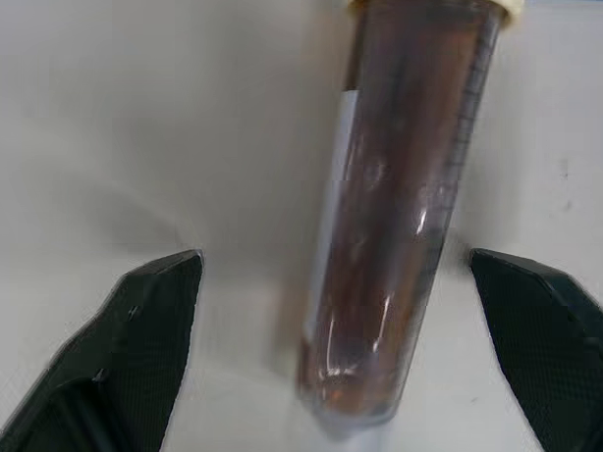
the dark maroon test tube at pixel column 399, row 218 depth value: 8.3 cm.
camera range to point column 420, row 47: 7.3 cm.
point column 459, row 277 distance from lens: 10.9 cm.
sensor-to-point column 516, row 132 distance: 10.1 cm.
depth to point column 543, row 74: 9.6 cm.
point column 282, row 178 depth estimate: 10.5 cm.
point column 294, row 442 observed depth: 12.2 cm.
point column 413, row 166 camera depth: 7.9 cm.
